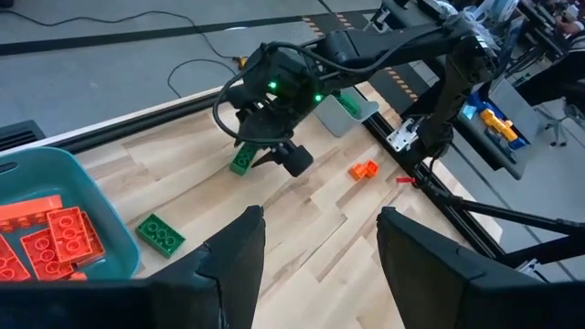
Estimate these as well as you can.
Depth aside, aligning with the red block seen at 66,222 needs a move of 29.7 cm left and 13.5 cm down.
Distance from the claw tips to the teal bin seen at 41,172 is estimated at 43.5 cm.
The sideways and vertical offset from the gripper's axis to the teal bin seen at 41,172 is 34.1 cm left and 8.1 cm down.
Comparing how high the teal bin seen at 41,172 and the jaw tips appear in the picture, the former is higher.
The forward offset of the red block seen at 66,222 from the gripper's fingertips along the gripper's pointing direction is 22.3 cm.
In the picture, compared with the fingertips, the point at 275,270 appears lower.
